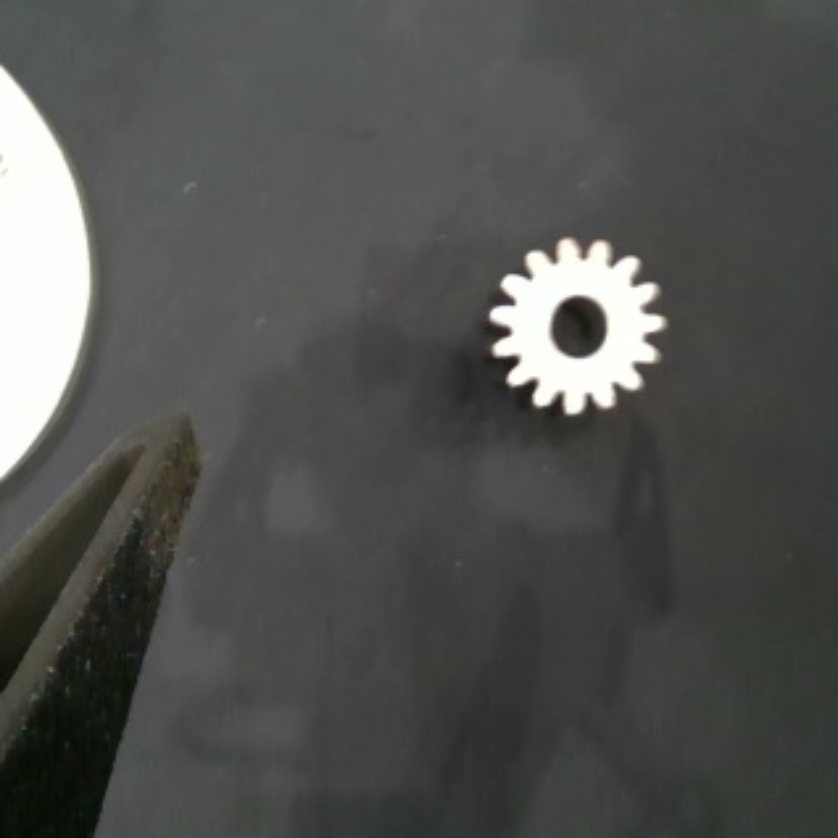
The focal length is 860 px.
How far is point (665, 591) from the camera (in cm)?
24.4
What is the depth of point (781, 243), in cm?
23.4
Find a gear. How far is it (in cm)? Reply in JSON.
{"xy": [575, 380], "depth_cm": 20.9}
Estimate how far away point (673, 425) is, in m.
0.238
